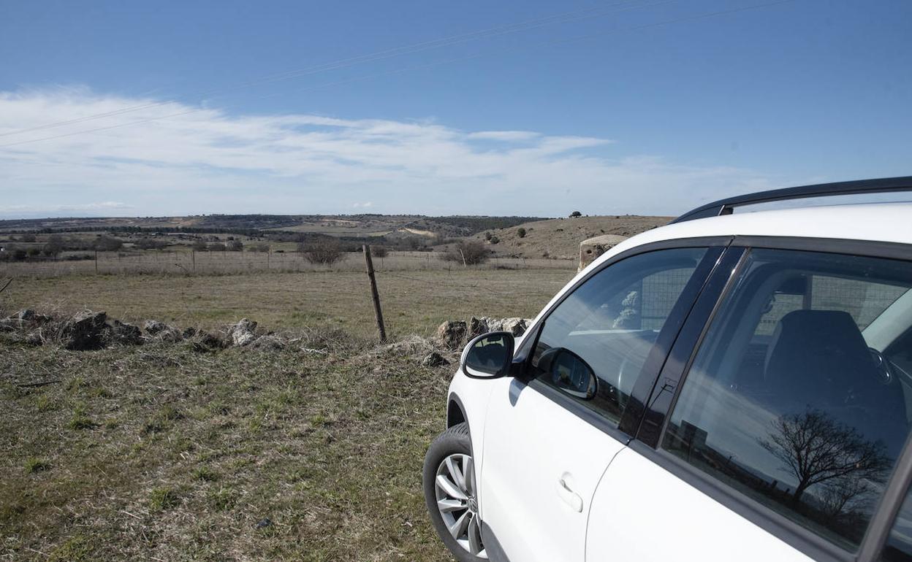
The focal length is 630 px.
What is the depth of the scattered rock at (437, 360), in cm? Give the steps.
Opposite edges: (421, 363), (449, 363)
Actual size ≈ 34.2 cm
Size in pixels = 449 − 421 = 28 px
Depth = focal length × actual size / size in pixels = 630 × 34.2 / 28 = 769.5 cm
